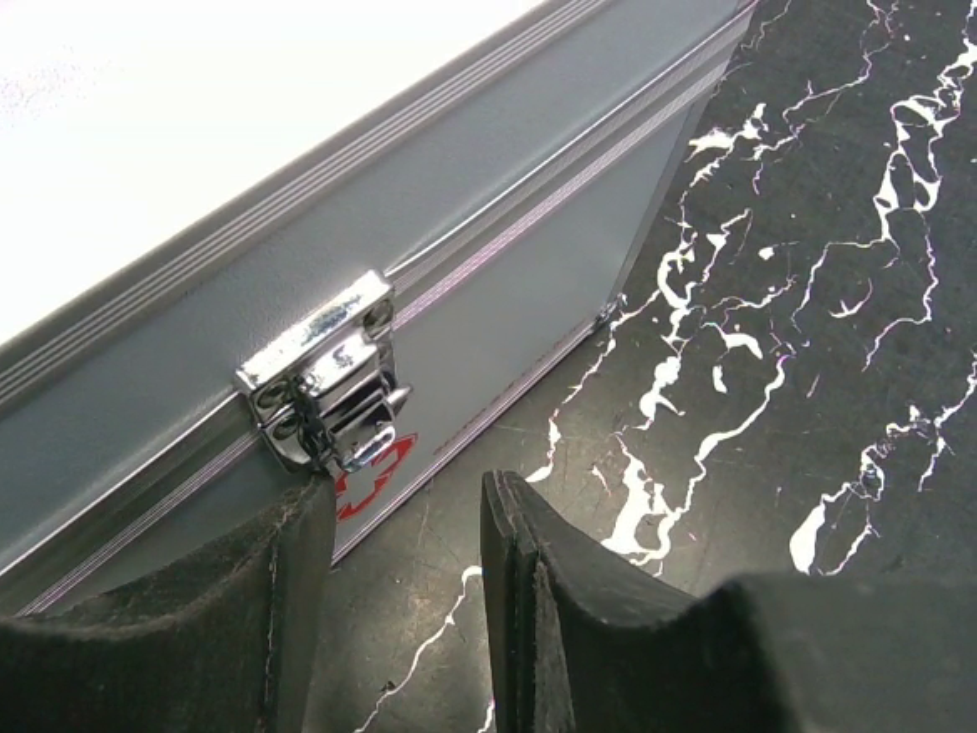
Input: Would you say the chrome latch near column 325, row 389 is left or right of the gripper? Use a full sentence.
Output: For alignment with the chrome latch near column 325, row 389, the direction of travel is left.
